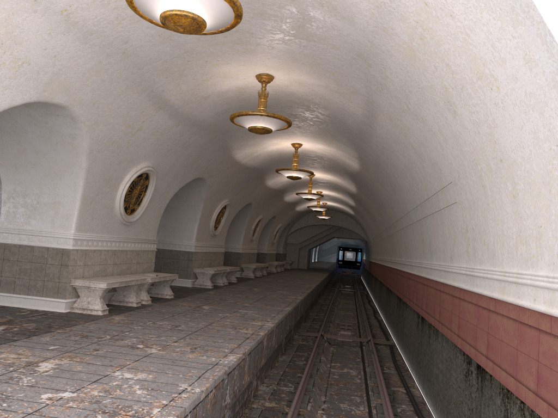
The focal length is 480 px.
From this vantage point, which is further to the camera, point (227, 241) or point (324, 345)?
point (227, 241)

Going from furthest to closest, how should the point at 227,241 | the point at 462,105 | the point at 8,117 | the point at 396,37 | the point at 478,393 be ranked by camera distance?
the point at 227,241
the point at 8,117
the point at 478,393
the point at 396,37
the point at 462,105

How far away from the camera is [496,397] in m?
4.40

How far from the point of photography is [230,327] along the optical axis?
7.30 m

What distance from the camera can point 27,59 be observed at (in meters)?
5.23

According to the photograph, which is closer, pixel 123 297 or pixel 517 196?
pixel 517 196

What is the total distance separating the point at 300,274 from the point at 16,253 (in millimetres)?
19302

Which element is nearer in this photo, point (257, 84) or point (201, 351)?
point (201, 351)

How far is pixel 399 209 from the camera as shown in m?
11.1

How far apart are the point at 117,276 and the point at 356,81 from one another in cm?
538

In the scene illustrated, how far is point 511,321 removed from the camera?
3.87 metres

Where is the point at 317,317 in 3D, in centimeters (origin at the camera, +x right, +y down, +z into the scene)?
(136, 379, 1687)

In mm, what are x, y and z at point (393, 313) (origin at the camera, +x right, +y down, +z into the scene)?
(3411, 3134, 14439)

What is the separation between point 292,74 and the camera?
24.8ft

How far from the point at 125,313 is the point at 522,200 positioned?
630 cm

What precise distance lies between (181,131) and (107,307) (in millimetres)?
3535

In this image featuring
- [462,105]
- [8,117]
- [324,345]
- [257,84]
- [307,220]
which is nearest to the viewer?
[462,105]

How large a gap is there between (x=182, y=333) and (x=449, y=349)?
359cm

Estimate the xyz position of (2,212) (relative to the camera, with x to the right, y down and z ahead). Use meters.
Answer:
(-4.43, 0.06, 7.75)

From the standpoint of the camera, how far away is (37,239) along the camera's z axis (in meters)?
7.62

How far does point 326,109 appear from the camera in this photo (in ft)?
29.2

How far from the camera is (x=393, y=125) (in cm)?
706

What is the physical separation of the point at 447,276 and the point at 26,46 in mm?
5693
